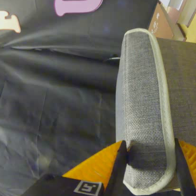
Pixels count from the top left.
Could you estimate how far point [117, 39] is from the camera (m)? 0.979 m
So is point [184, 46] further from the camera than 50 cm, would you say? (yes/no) No
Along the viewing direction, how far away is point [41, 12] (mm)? 874 mm
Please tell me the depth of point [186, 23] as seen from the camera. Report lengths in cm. 31.1 cm
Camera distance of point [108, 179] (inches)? 3.6 in
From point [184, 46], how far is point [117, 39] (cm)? 83.2 cm
